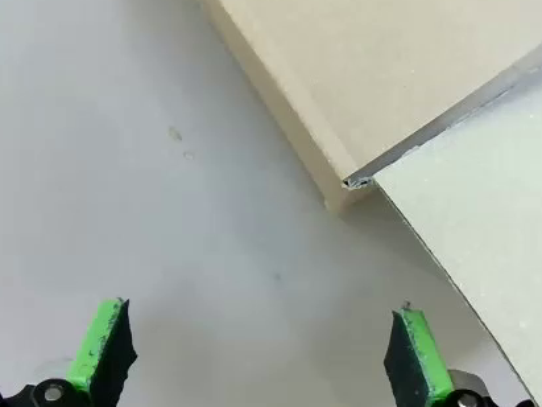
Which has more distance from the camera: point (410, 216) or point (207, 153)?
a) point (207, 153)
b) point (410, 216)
a)

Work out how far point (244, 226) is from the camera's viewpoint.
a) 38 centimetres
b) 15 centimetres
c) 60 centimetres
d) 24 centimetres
d)

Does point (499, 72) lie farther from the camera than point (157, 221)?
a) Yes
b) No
b)

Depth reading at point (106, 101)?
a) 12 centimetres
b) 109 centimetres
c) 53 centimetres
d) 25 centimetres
d)

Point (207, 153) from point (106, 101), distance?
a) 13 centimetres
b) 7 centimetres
b)

